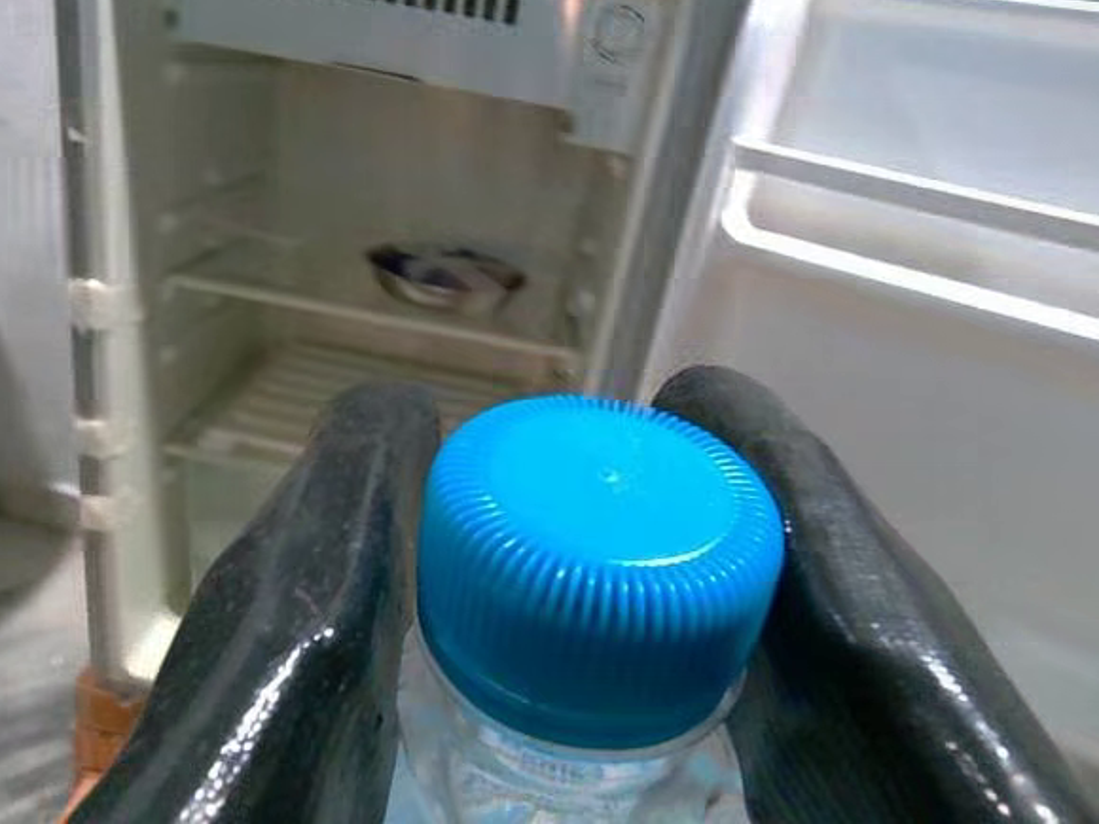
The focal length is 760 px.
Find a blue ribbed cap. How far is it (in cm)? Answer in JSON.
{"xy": [603, 569], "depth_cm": 6.0}
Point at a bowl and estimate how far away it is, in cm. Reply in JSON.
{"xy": [444, 273], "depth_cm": 77.5}
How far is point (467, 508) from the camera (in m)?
0.066
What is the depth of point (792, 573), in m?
0.065
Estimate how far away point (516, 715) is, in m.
0.064
